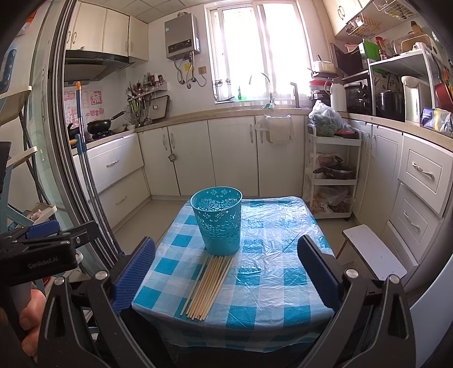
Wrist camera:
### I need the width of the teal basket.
10.7 centimetres

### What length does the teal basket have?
19.2 centimetres

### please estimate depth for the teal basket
42.2 centimetres

